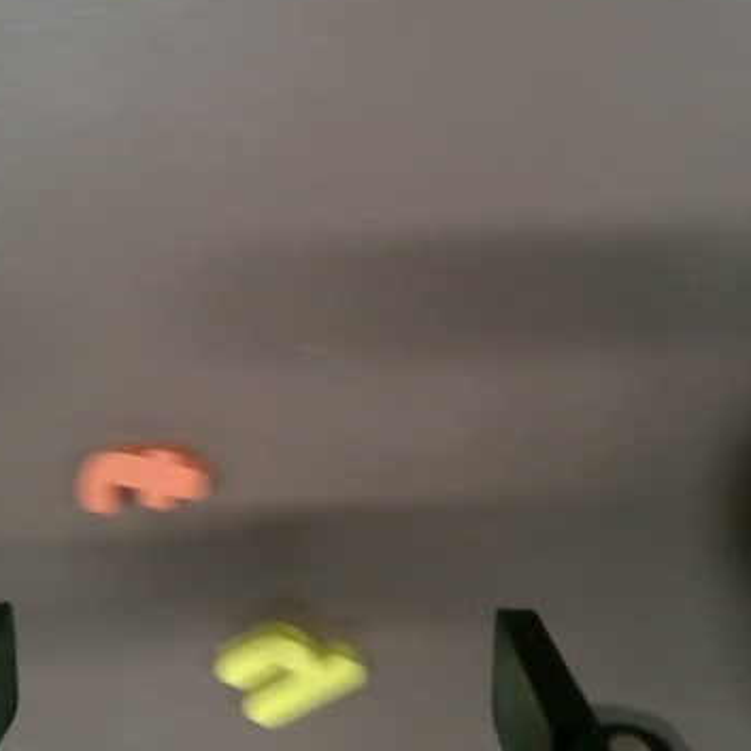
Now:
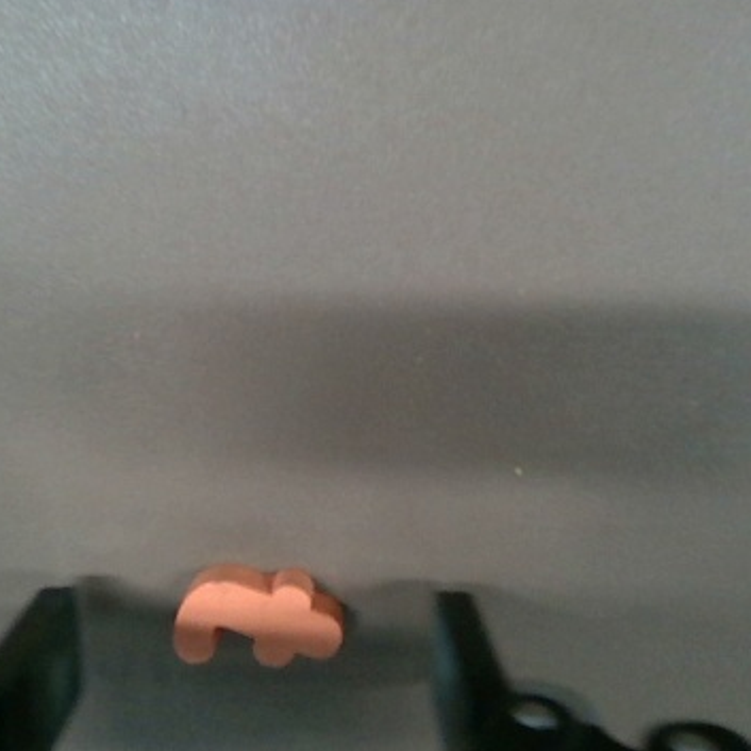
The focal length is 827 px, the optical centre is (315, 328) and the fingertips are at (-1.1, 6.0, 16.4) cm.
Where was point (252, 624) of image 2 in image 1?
[142, 482]
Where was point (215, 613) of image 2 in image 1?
[111, 476]
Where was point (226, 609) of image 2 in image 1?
[119, 473]
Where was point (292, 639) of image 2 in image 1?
[173, 488]
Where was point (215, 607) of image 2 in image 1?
[111, 472]
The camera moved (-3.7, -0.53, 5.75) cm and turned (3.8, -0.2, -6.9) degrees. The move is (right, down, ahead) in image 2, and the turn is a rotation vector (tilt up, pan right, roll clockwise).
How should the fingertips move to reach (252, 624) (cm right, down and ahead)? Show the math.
In image 1: (142, 482)
Lens distortion: small
Corrected for the turn = (142, 482) rotated by (-3.8, 0.2, 6.9) degrees = (122, 517)
Parallax in x = 122 - 252 = -130 px
Pixels from centre = 122 - 315 = -193 px
Depth = (focal length × move right - pixels from centre × move ahead) / parallax = (827 × (-3.7) - (-193) × 5.75) / (-130) = (-3059.9 - (-1109.75)) / (-130) = -1950.15 / (-130) = 15.0 cm
Right of the camera = (x - centre x) × depth / focal length = (252 - 315) × 15.0 / 827 = -1.1 cm
Down from the camera = (y - centre y) × depth / focal length = (624 - 328) × 15.0 / 827 = 5.4 cm
Offset = (right, down, depth) - fingertips = (-1.1, 5.4, 15.0) - (-1.1, 6.0, 16.4) = (0.0, -0.6, -1.4) cm
Is that point where the fingertips would close? yes
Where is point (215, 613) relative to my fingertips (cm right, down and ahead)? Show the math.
In image 1: (111, 476)
Lens distortion: small
Corrected for the turn = (111, 476) rotated by (-3.8, 0.2, 6.9) degrees = (92, 507)
Parallax in x = 92 - 215 = -123 px
Pixels from centre = 92 - 315 = -223 px
Depth = (focal length × move right - pixels from centre × move ahead) / parallax = (827 × (-3.7) - (-223) × 5.75) / (-123) = (-3059.9 - (-1282.25)) / (-123) = -1777.65 / (-123) = 14.5 cm
Right of the camera = (x - centre x) × depth / focal length = (215 - 315) × 14.5 / 827 = -1.8 cm
Down from the camera = (y - centre y) × depth / focal length = (613 - 328) × 14.5 / 827 = 5.0 cm
Offset = (right, down, depth) - fingertips = (-1.8, 5.0, 14.5) - (-1.1, 6.0, 16.4) = (-0.7, -1.0, -1.9) cm
Is that point where the fingertips would close? maybe
